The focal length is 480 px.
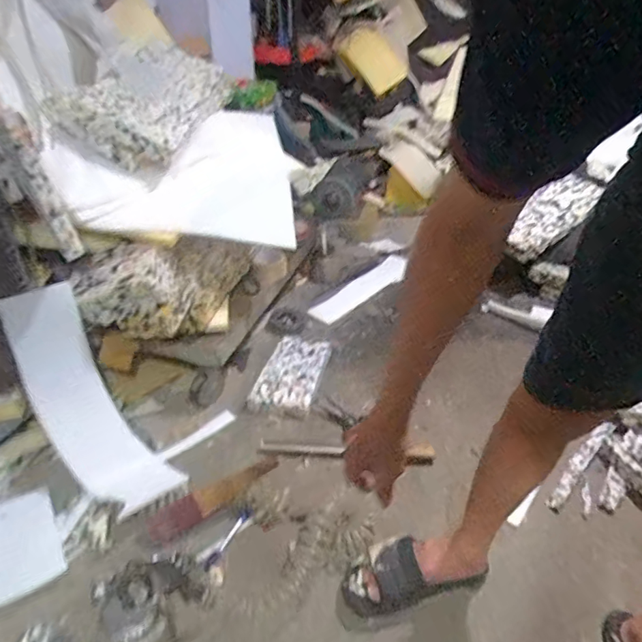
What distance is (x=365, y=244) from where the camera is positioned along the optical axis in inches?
76.21

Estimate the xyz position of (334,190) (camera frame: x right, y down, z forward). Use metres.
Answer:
(0.056, -0.524, 1.943)

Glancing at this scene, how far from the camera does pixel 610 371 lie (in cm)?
57.5

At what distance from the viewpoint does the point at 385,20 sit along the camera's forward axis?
2.48 meters

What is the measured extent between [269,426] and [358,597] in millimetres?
444

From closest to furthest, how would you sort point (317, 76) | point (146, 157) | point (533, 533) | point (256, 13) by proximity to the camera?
point (533, 533) < point (146, 157) < point (256, 13) < point (317, 76)

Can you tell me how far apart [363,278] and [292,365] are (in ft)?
1.84

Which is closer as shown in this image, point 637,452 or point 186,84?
point 637,452

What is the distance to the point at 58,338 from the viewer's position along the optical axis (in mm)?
1022

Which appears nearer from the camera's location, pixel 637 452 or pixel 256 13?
pixel 637 452

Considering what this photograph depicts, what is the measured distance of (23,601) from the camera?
0.82 m

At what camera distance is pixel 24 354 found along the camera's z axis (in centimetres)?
97.0

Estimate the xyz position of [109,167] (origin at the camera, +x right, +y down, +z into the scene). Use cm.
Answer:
(-46.9, -34.0, 107.2)

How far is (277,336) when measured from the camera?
1.49 meters

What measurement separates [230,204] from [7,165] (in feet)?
2.31

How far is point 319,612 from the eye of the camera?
0.83 m

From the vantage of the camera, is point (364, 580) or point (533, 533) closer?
point (364, 580)

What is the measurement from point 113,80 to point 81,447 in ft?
2.83

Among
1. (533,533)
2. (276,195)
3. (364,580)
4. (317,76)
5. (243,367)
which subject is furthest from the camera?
(317,76)

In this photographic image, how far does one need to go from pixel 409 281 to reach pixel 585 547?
102.1 cm

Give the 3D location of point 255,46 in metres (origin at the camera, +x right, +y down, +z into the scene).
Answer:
(-0.286, -1.207, 2.130)

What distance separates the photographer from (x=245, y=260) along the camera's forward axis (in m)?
1.32

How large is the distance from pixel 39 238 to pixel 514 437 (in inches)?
38.58
